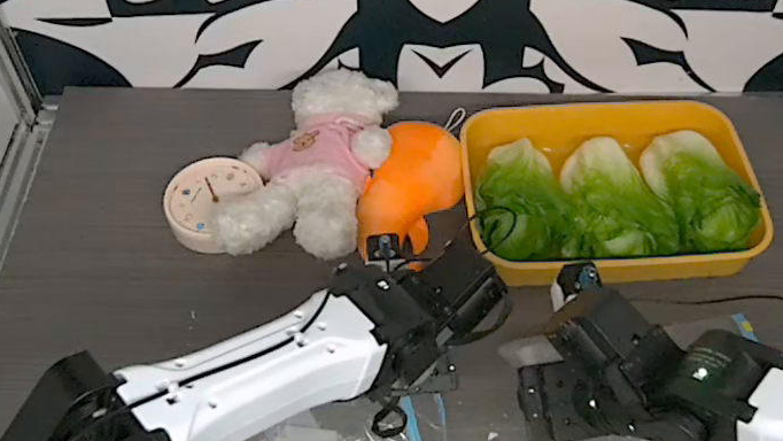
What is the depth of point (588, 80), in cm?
126.9
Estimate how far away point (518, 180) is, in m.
1.009
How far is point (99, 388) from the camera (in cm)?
47.6
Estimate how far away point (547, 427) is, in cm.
74.3
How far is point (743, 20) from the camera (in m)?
1.193
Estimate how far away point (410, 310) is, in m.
0.637
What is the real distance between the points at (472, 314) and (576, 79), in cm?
65.9
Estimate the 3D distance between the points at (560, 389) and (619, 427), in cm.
8.0
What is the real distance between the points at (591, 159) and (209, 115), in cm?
53.3
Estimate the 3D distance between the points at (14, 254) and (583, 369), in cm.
74.3
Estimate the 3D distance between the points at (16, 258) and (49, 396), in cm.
65.7
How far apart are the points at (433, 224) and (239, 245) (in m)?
0.240
